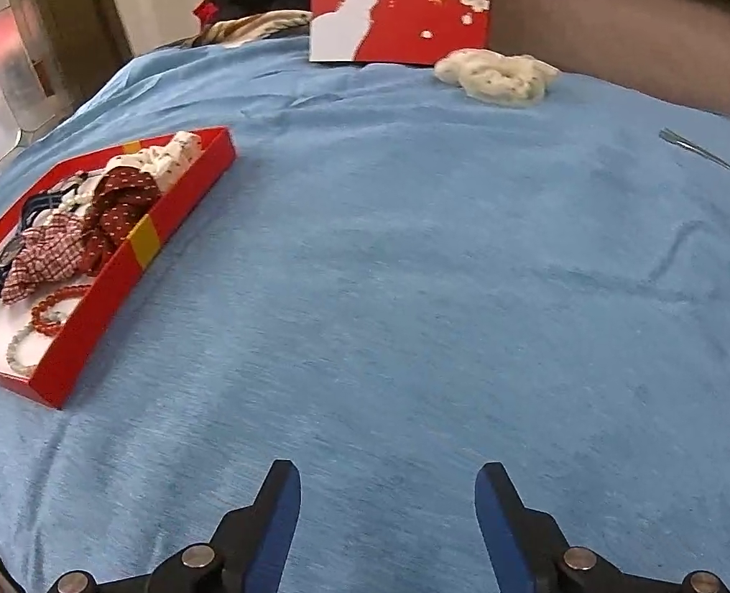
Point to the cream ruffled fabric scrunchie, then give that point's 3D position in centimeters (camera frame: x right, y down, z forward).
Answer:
[499,75], at (12.9, -22.7, 39.1)

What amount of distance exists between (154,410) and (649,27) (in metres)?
0.668

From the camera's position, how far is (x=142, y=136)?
1.505ft

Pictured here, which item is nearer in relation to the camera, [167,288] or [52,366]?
[52,366]

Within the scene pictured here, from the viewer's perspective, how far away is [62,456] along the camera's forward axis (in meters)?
0.180

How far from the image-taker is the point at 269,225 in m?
0.288

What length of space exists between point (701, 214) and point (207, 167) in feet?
1.223

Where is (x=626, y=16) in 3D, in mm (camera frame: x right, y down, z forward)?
(330, -386, 422)

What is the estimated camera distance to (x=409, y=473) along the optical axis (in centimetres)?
15.9

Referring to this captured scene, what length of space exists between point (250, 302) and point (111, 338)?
92mm

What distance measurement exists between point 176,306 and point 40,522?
147mm

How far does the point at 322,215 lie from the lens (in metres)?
0.287

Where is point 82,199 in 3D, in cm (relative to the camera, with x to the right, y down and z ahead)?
(-27.1, -10.2, 35.6)

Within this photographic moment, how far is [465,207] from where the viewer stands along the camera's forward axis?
27.8cm

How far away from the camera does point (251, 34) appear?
65.6 centimetres

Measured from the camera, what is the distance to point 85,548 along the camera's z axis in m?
0.149

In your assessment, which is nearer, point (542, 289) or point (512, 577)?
point (512, 577)

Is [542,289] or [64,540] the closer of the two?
[64,540]
